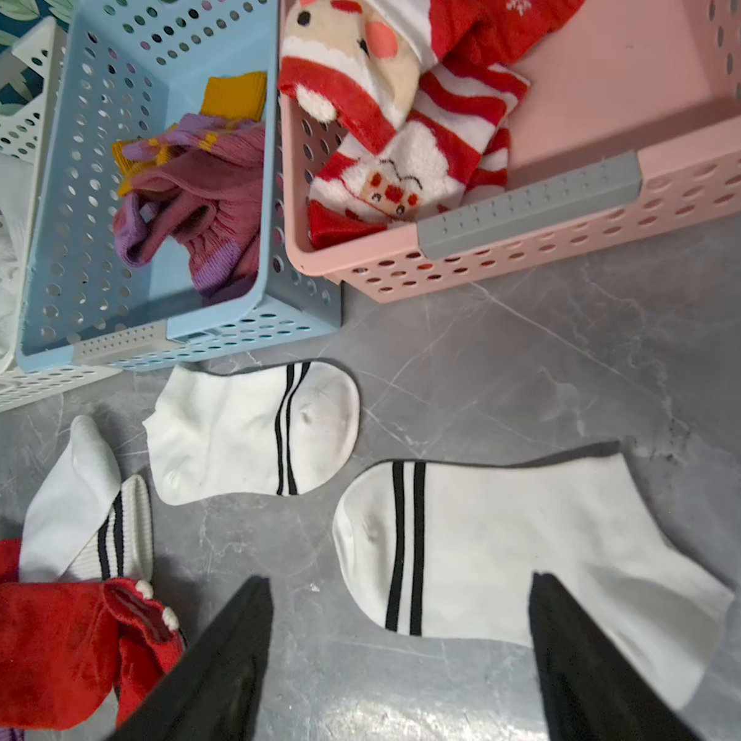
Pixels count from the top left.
the blue basket @ <107, 312> is the destination; in depth from the camera, the fluffy red Santa sock @ <404, 183> goes farther
In this picture, the blue basket @ <107, 312> is positioned, with respect to the white sock @ <494, 526>, to the left.
The side of the image the blue basket @ <107, 312> must move toward to reach the fluffy red Santa sock @ <404, 183> is the right.
the depth move for the blue basket @ <107, 312> to reach the white sock @ <494, 526>, relative to the camera, is closer
